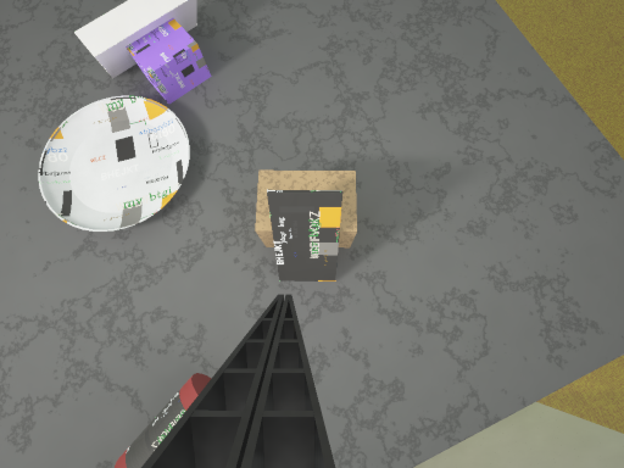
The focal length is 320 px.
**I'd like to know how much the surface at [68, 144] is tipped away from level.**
22°

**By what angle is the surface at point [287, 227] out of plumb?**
28°

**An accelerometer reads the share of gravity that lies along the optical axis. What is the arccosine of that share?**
15°

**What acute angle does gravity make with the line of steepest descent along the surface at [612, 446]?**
0°

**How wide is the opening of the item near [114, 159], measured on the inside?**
177 mm

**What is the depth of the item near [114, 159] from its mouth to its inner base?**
13 mm

